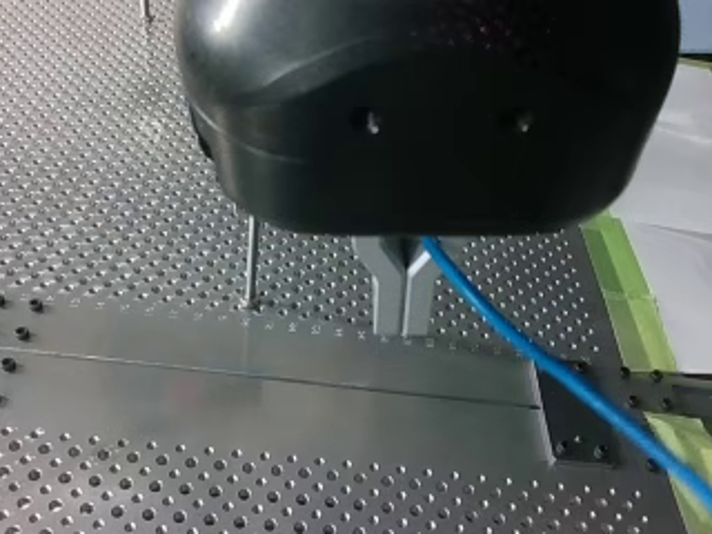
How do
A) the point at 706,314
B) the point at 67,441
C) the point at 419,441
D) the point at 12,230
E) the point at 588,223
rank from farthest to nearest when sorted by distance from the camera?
the point at 588,223
the point at 706,314
the point at 12,230
the point at 419,441
the point at 67,441

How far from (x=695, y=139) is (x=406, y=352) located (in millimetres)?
598

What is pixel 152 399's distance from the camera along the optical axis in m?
0.503

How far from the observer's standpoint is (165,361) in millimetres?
529

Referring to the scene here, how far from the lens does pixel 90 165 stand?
2.246 ft

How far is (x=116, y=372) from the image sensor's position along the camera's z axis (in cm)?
51.5

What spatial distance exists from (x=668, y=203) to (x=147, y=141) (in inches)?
23.35

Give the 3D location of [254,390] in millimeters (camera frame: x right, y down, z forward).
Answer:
(-79, 96, 522)

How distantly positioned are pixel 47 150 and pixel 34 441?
1.123 ft

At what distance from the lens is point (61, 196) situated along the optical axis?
25.45 inches

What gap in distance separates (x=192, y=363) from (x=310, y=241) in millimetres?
180

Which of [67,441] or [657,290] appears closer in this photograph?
[67,441]

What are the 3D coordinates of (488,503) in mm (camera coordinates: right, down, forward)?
(95, 170, 482)

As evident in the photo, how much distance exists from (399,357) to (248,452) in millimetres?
153

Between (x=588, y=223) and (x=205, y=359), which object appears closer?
(x=205, y=359)

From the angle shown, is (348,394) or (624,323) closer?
(348,394)

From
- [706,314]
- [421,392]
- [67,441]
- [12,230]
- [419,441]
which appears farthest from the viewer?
[706,314]

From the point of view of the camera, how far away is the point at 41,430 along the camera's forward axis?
1.553 feet

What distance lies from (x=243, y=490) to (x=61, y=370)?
0.170 metres

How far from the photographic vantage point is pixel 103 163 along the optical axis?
689 millimetres

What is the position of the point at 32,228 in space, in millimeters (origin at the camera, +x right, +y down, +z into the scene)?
(-293, -35, 612)

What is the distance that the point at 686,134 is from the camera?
930 mm

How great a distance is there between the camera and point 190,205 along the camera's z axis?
0.665m
